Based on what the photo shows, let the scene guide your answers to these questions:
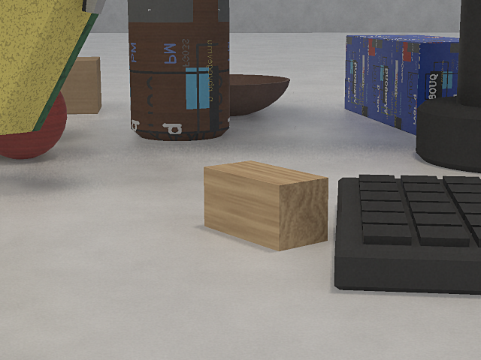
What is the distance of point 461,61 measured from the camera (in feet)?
1.711

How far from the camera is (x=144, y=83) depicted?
60.9 cm

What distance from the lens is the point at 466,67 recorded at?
0.514m

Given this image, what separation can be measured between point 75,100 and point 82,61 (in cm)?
3.6

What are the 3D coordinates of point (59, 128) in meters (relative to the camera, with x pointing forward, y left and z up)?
(0.532, 0.111, 0.032)

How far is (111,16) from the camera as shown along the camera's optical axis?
3.447 m

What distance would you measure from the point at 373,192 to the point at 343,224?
4.7 cm

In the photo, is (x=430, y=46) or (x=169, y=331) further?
(x=430, y=46)

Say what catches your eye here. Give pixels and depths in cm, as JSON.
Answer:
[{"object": "box", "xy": [398, 76], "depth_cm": 66.7}]

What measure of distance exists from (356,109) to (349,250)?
499 mm

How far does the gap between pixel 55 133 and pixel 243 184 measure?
216 millimetres

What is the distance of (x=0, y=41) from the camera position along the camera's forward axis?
16.65 inches

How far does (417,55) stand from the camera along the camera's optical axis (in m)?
0.628

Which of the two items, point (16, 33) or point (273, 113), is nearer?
point (16, 33)

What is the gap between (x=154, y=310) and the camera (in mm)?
270

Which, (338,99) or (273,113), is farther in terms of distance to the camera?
(338,99)

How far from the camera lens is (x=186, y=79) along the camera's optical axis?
60.1 cm

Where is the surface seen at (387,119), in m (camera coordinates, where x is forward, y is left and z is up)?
(0.695, -0.118, 0.049)
